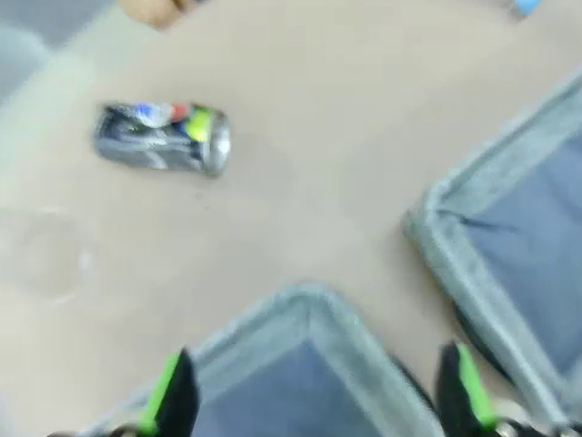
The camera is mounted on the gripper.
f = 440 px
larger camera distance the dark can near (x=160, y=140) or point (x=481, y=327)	the dark can near (x=160, y=140)
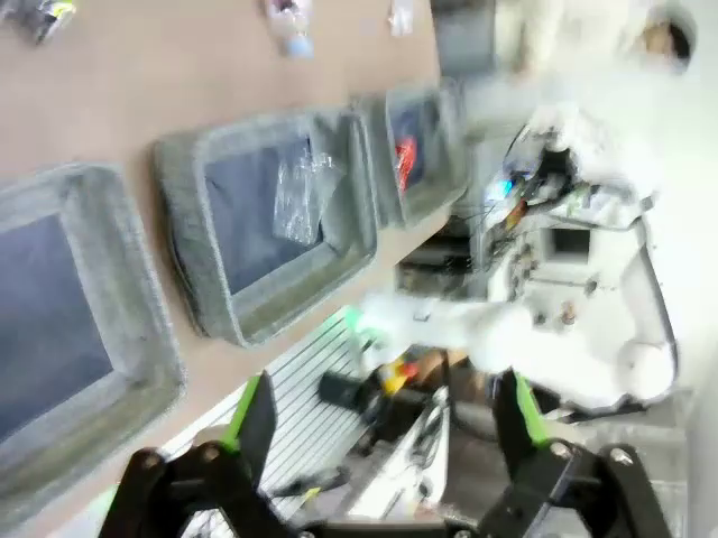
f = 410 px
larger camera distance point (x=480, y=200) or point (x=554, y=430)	point (x=480, y=200)
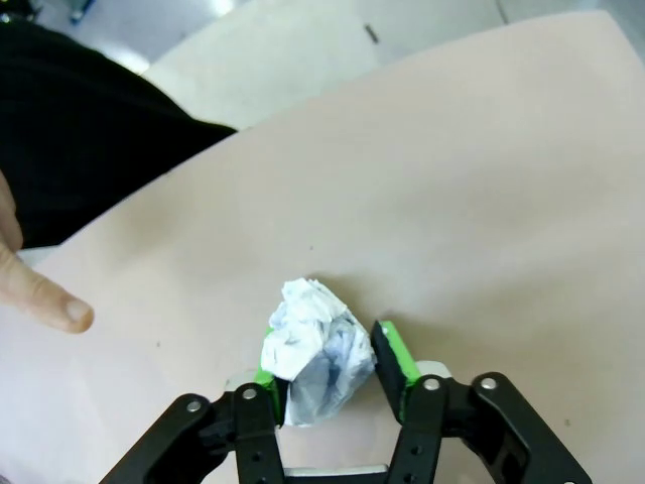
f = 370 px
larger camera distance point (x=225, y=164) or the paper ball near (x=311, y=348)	point (x=225, y=164)
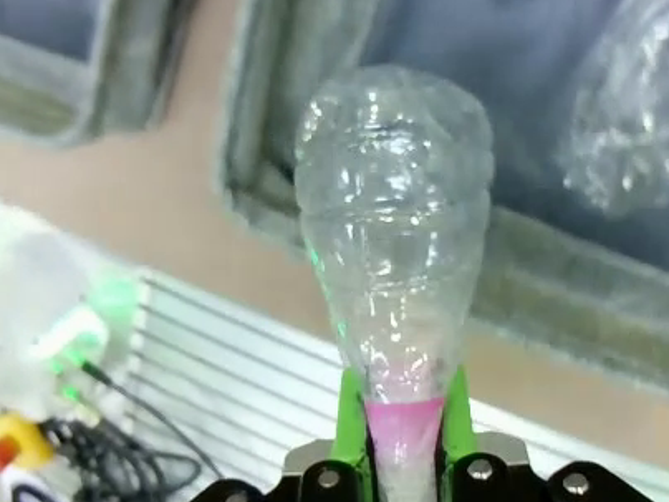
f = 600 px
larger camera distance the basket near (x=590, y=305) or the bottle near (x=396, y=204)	the basket
